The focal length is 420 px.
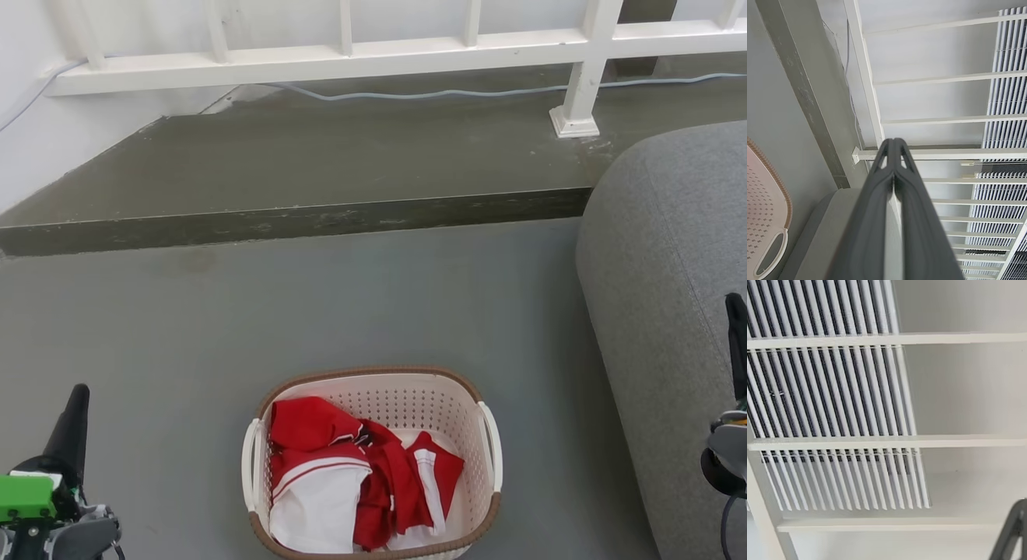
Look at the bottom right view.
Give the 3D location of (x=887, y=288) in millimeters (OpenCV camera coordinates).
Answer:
(6, -226, 790)

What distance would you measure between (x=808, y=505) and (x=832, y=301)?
0.455 meters

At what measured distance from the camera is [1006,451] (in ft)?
3.319

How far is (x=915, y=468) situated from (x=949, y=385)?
229mm

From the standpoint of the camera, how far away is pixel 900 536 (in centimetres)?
106.3

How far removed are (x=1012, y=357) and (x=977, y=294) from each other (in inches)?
6.05

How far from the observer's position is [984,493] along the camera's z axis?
1.039 m

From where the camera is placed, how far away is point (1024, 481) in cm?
102.0

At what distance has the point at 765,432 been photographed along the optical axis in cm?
95.0

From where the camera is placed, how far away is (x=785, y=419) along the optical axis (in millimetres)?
926

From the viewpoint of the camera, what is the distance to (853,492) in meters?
0.974

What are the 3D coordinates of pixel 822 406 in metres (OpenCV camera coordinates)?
(-0.117, -0.023, 0.894)

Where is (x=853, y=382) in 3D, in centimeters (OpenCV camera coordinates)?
(-5.6, -6.7, 85.1)

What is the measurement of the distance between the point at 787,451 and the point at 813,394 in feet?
0.486

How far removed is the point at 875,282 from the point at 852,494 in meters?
0.446

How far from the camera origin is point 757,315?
2.885 ft

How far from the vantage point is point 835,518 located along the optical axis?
37.60 inches
